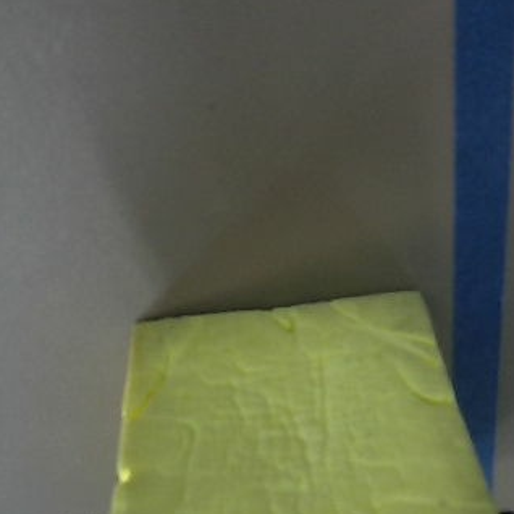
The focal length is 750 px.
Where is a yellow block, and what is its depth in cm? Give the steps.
Pixel: (303, 506)
Endpoints: (118, 472), (480, 472)
Span in the image = 480 − 118 = 362 px
Physical span ≈ 5.8 cm
Distance = focal length × physical span / span in the image = 750 × 5.8 / 362 = 12.0 cm
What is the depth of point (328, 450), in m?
0.121
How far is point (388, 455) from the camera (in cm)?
11.9
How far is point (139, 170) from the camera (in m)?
0.140
